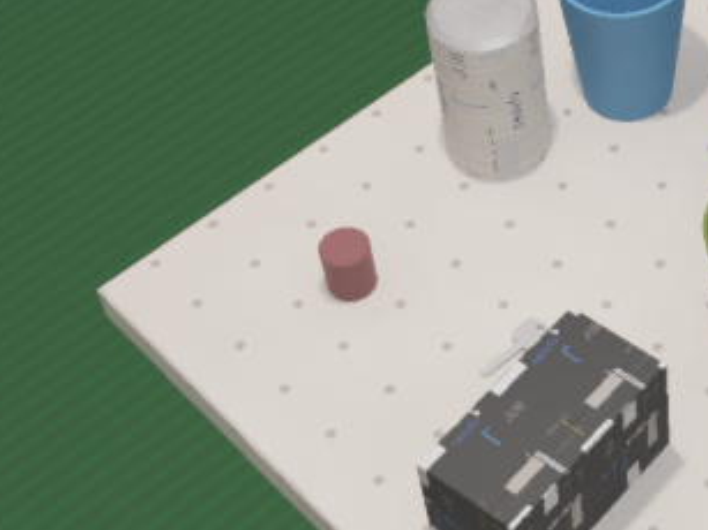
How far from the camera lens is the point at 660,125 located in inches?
50.04

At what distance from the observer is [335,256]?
3.922 feet

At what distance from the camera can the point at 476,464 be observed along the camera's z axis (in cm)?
104.3

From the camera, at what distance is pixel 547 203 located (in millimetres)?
1244

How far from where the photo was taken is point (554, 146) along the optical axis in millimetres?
1273
